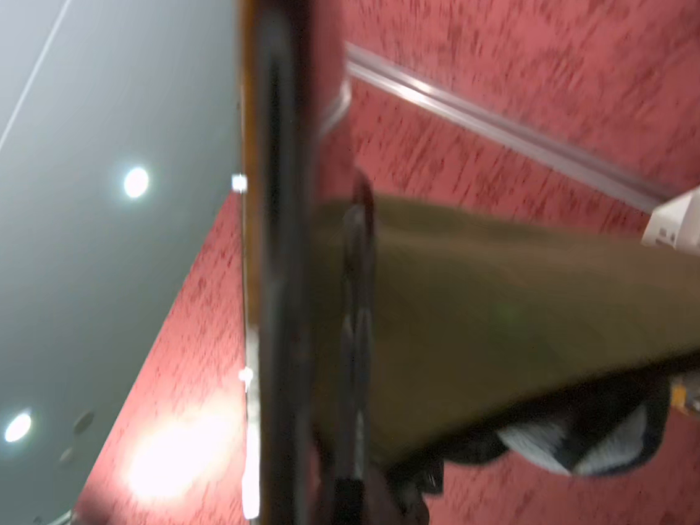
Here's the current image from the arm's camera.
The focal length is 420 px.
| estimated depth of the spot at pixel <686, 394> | 51cm |
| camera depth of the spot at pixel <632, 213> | 72cm |
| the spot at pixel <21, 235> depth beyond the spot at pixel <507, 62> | 107cm |
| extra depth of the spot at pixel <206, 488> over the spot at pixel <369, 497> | 72cm |
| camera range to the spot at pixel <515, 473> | 72cm |
